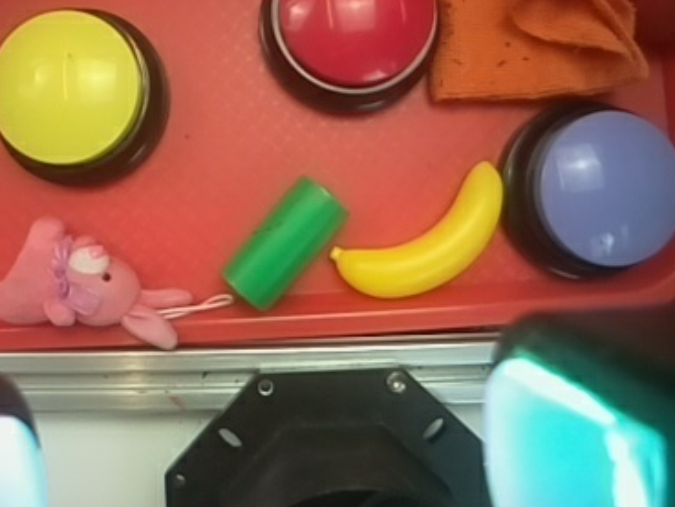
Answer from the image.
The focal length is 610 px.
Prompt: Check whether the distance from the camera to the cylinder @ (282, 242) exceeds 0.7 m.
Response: Nope

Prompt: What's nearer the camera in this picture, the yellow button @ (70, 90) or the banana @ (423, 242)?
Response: The yellow button

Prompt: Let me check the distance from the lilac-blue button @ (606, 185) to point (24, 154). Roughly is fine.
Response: 0.26 m

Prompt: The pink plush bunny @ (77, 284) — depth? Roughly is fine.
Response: 0.26 m

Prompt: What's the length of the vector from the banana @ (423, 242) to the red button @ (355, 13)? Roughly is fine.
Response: 0.11 m

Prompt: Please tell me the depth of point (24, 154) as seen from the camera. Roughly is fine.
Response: 0.25 m

